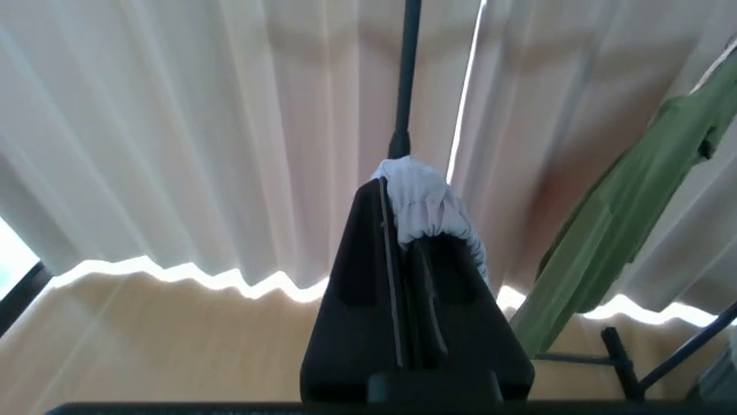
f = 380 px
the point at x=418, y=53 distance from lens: 712 mm
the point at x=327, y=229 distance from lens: 1103 mm
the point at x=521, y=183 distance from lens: 909 mm
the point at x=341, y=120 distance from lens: 824 mm
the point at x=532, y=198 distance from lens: 943 mm
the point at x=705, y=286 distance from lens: 1070 mm
